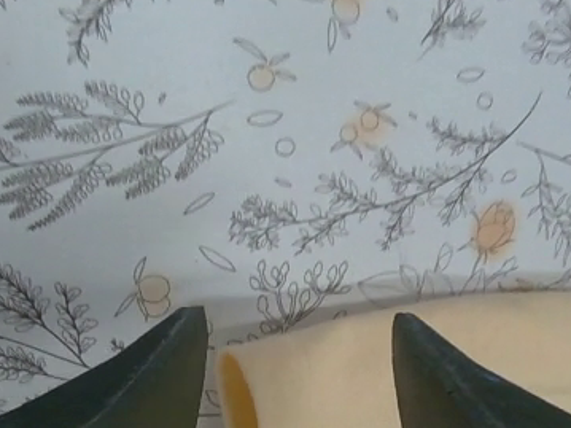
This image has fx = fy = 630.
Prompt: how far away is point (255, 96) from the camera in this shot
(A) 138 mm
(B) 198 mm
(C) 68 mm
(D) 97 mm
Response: (B) 198 mm

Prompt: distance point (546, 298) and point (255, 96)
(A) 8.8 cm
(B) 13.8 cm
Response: (B) 13.8 cm

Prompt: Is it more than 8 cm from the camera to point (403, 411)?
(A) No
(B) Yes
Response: (B) Yes

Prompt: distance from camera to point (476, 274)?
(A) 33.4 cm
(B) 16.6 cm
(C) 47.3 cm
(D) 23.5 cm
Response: (D) 23.5 cm

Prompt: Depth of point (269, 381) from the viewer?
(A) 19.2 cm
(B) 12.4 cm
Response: (A) 19.2 cm

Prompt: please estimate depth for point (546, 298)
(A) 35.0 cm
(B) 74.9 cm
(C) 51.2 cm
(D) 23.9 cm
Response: (D) 23.9 cm

